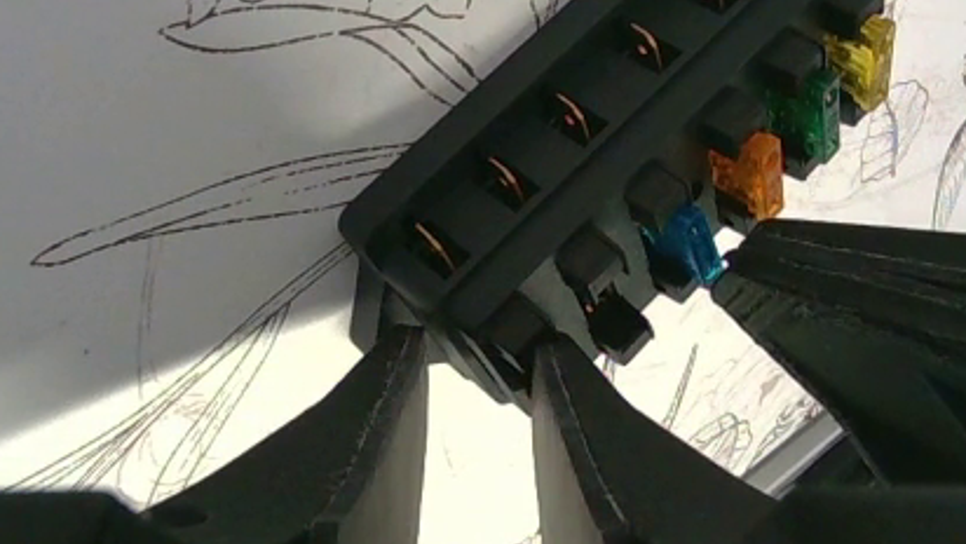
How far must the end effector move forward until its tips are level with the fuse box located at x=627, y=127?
Roughly 0.9 inches.
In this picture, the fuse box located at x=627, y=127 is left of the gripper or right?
Right, judging by the image.
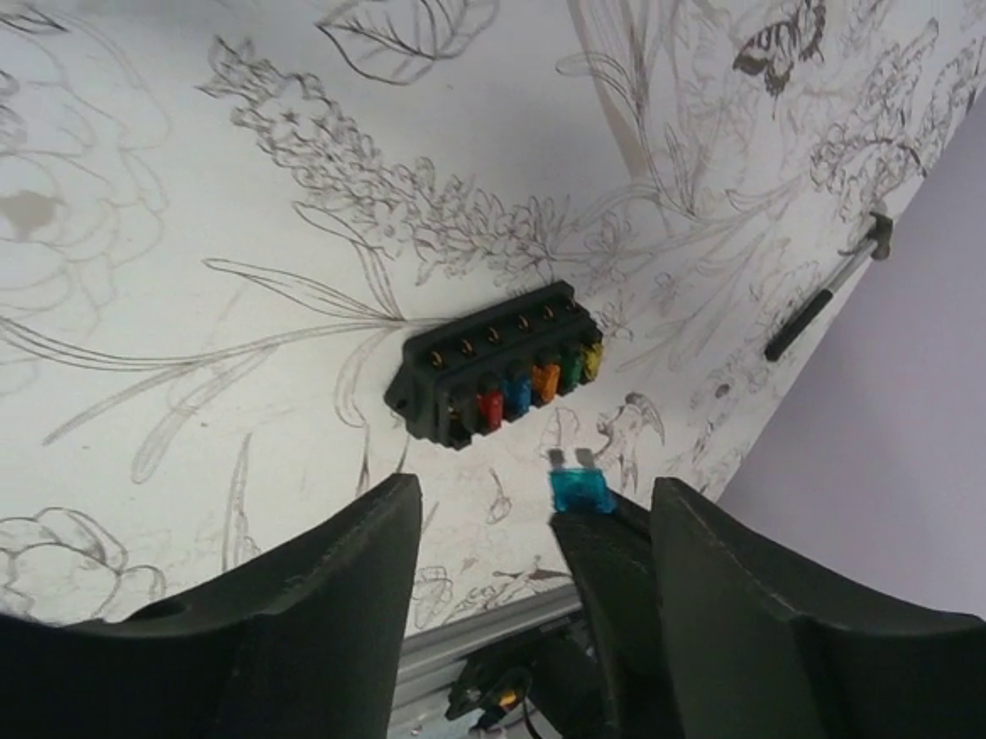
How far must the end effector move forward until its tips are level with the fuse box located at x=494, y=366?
Roughly 4.5 inches.
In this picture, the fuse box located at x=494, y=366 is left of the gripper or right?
Left, judging by the image.
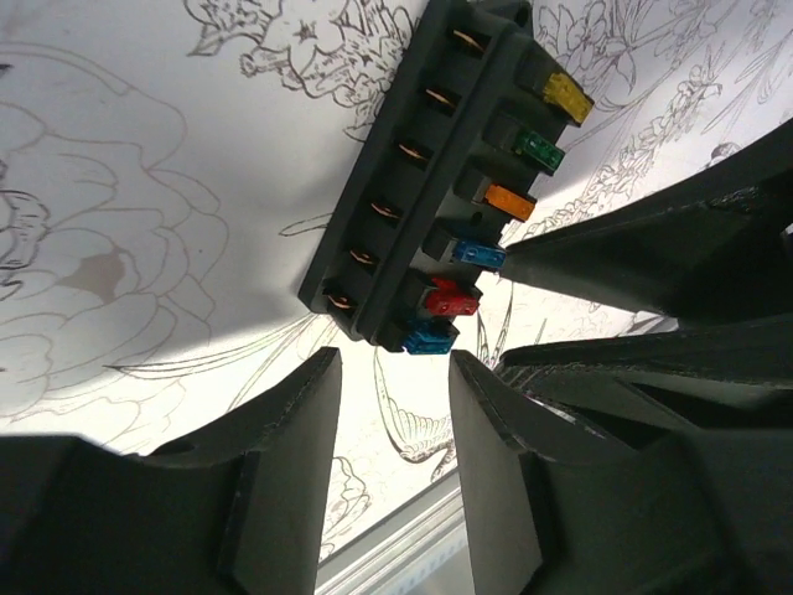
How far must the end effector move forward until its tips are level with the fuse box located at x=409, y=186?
Roughly 1.0 inches.
